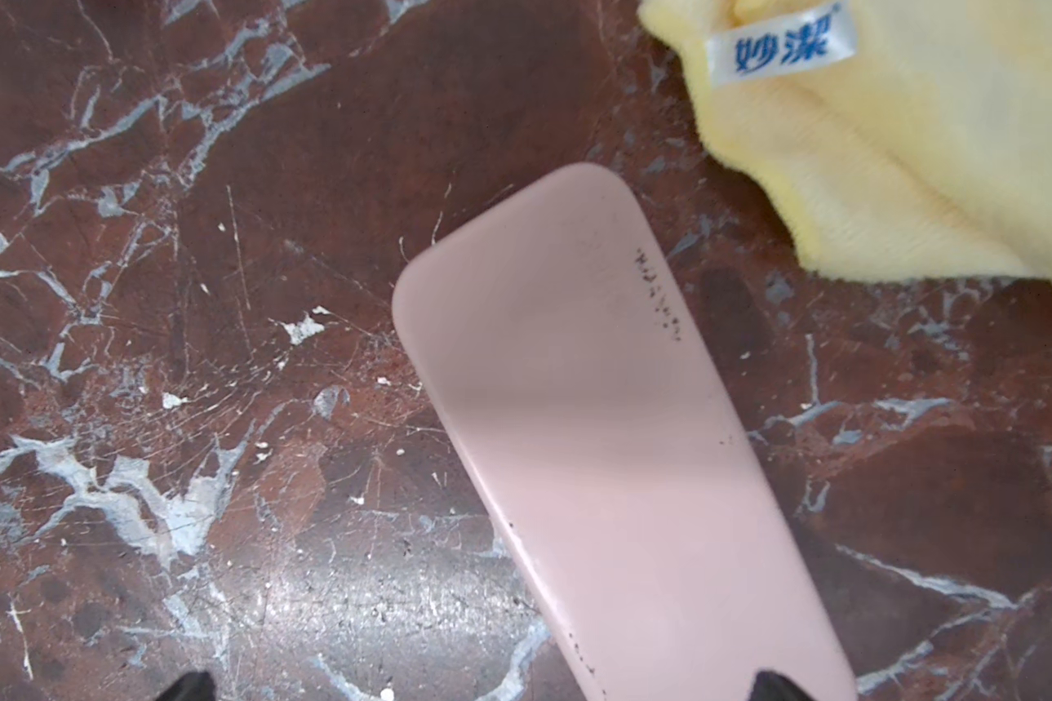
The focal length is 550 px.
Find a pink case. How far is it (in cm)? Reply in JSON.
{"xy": [619, 481], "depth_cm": 14.4}
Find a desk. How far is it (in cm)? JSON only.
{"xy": [51, 312], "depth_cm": 17.8}
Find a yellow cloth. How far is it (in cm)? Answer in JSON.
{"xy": [986, 144], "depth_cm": 13.1}
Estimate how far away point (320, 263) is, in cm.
17.1
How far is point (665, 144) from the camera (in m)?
0.16
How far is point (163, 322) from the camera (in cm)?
17.7
